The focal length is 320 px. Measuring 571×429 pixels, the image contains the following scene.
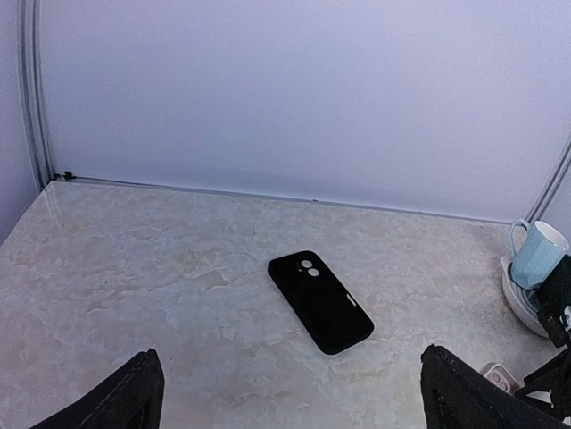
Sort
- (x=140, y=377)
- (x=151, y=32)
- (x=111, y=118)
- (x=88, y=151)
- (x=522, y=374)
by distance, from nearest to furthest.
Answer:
(x=140, y=377) → (x=522, y=374) → (x=151, y=32) → (x=111, y=118) → (x=88, y=151)

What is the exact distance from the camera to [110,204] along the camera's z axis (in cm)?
45.6

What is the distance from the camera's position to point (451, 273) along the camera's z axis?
1.561ft

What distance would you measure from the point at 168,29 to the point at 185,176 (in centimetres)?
26.0

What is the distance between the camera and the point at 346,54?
0.445m

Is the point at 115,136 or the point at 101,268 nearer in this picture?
the point at 101,268

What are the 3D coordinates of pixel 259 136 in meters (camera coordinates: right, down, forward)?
(-0.046, -0.132, 0.517)

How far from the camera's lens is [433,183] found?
60.9 cm

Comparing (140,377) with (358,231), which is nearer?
(140,377)

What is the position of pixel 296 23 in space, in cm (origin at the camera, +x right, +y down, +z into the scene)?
(1.5, -28.6, 41.2)

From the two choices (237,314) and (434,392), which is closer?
(434,392)

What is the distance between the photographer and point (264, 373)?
0.293m

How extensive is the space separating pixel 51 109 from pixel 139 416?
22.61 inches

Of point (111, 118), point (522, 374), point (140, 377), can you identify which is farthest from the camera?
point (111, 118)

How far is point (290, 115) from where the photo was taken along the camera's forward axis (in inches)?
19.71

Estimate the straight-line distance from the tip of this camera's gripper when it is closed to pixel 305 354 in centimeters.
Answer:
24.8

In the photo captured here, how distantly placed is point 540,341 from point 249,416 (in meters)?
0.467

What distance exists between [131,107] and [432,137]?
0.542m

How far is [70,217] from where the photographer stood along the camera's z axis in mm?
409

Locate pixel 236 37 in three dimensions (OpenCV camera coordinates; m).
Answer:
(-0.074, -0.265, 0.416)

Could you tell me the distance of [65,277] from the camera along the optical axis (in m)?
0.325

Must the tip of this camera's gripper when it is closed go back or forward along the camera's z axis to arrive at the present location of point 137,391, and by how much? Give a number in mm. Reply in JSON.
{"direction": "back", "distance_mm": 17}

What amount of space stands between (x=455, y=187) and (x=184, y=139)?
1.833 ft

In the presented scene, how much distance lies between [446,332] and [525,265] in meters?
0.223

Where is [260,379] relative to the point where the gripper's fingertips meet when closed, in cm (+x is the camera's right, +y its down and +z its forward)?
(-2.7, 11.4, 19.3)

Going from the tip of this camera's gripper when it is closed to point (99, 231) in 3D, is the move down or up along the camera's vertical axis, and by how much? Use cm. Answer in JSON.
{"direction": "up", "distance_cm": 2.8}

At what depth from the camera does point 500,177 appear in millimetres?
619
